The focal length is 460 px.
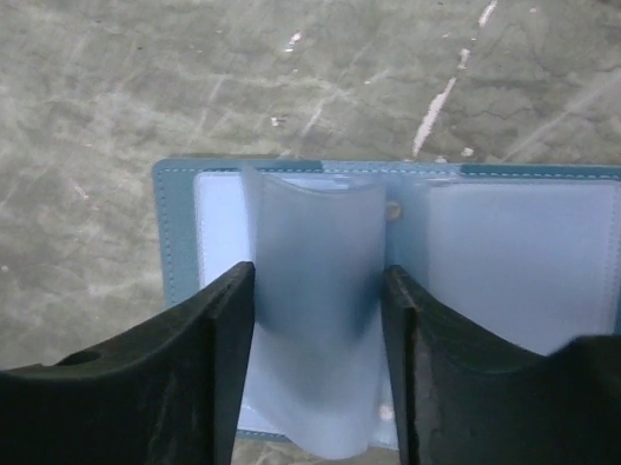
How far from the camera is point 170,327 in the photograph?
0.306 ft

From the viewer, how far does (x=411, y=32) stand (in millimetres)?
133

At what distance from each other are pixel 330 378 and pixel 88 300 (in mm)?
101

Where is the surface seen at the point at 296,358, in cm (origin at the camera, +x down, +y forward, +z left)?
(4.2, 15.6, 0.5)

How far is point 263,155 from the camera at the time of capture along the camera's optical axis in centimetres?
15.4

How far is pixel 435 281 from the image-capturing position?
147mm

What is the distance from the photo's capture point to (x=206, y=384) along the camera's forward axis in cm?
9.4

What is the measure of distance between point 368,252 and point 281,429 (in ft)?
0.265

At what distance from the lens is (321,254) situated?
144mm

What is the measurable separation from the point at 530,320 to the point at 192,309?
105 millimetres

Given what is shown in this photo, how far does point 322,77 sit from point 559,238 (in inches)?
3.47

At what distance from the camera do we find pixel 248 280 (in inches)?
5.37

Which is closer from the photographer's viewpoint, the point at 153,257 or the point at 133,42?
the point at 133,42

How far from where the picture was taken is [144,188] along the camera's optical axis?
6.59 inches

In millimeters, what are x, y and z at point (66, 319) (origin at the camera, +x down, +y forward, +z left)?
(35, 192, 98)

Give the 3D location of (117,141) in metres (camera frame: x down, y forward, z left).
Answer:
(-0.032, 0.165, 0.068)

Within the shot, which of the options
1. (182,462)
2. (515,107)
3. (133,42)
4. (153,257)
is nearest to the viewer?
(182,462)

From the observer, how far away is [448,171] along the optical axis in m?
0.140

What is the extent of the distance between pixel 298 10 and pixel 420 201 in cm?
6.9

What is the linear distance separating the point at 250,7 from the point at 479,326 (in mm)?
114

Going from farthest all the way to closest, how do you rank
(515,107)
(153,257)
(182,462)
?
1. (153,257)
2. (515,107)
3. (182,462)

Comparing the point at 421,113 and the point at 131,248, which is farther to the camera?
the point at 131,248

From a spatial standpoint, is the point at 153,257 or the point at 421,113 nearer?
the point at 421,113
